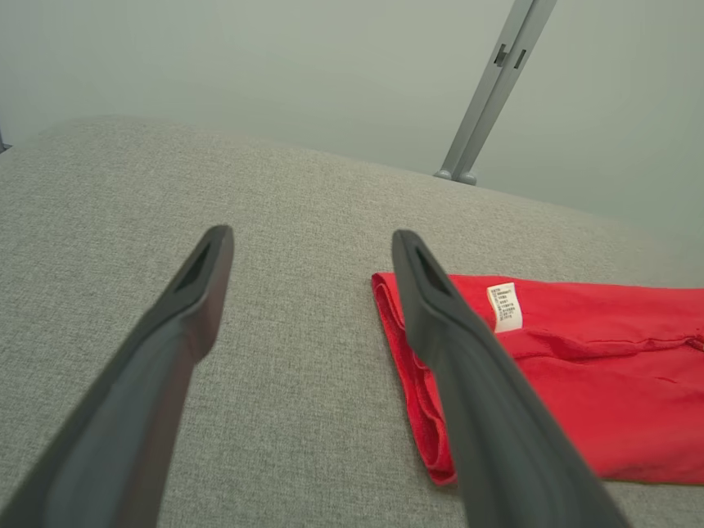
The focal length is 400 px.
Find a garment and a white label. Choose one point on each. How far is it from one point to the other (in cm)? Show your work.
Garment: at (673, 373), depth ≈ 28.1 cm
White label: at (502, 295), depth ≈ 30.0 cm
Offset across the image ≈ 13.4 cm
Depth offset = 30.0 - 28.1 = 1.9 cm
Distance = √(offset across the image² + depth offset²) = √(13.4² + 1.9²) = 13.5 cm
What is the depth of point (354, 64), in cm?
71.5
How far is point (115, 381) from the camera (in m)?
0.06
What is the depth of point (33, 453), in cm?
18.4
